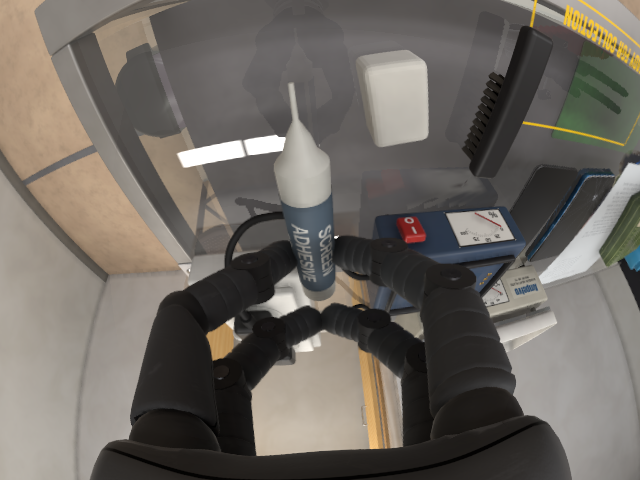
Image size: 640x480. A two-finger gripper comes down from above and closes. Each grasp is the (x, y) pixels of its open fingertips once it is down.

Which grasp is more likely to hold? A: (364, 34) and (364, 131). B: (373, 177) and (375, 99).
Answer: A

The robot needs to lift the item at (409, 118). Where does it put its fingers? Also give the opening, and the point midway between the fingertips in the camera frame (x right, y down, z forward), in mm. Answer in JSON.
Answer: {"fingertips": [[334, 116], [435, 67]], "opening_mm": 66, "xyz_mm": [36, -83, 131]}

